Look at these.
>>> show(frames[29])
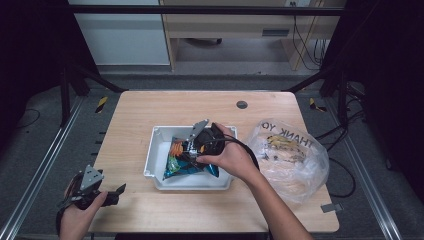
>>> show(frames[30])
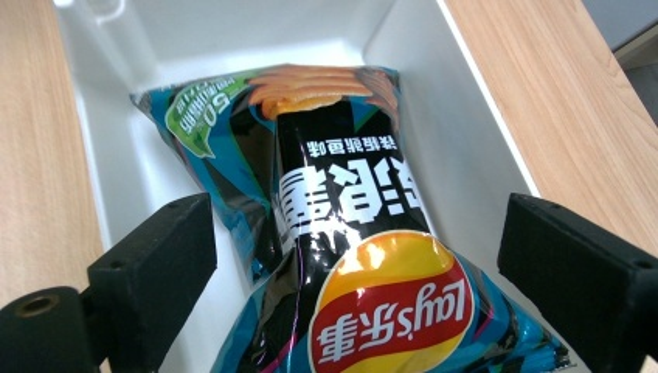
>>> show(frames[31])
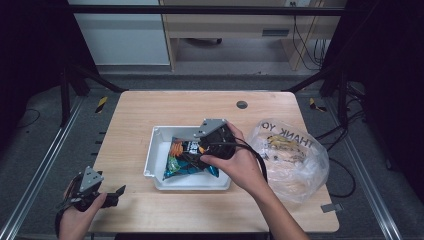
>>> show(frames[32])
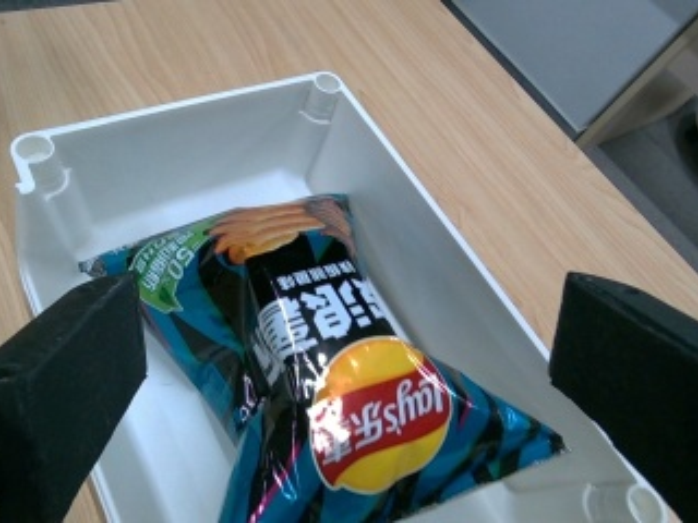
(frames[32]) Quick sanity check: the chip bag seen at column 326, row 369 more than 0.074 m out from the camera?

yes

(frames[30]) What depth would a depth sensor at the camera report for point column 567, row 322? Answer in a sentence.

The image puts point column 567, row 322 at a depth of 0.076 m.

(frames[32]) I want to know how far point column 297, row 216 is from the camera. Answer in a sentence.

From the look of it, point column 297, row 216 is 0.219 m from the camera.

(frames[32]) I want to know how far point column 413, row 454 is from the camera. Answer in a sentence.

Relative to the camera, point column 413, row 454 sits at a depth of 0.176 m.

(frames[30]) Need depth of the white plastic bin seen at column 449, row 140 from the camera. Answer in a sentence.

Relative to the camera, the white plastic bin seen at column 449, row 140 sits at a depth of 0.209 m.

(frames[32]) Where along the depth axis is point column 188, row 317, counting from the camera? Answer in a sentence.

The camera's distance to point column 188, row 317 comes out to 0.217 m.

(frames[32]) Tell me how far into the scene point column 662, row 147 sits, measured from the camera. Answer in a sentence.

In camera coordinates, point column 662, row 147 has a depth of 1.599 m.

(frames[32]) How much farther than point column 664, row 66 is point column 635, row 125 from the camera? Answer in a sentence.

The difference in camera distance, point column 635, row 125 minus point column 664, row 66, is 0.367 m.

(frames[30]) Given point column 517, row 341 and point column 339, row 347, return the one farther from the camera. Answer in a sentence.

Comparing how far point column 517, row 341 and point column 339, row 347 are from the camera, the farther is point column 517, row 341.

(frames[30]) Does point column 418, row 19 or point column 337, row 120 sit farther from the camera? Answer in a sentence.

Depth comparison of point column 418, row 19 and point column 337, row 120: the farther is point column 418, row 19.

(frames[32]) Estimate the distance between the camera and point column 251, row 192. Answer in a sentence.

Seen from the camera, point column 251, row 192 lies at a depth of 0.329 m.

